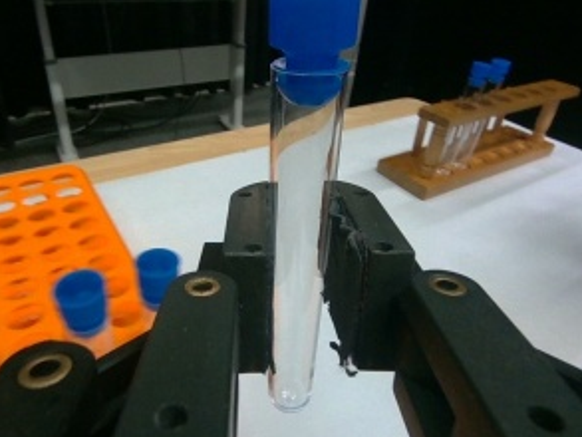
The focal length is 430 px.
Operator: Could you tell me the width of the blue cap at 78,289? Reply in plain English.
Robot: In reality, the blue cap at 78,289 is 1.3 cm wide.
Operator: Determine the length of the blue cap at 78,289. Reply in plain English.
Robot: End to end, the blue cap at 78,289 spans about 2.1 cm.
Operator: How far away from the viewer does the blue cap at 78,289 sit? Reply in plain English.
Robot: The distance between the lens and the blue cap at 78,289 is 13.7 cm.
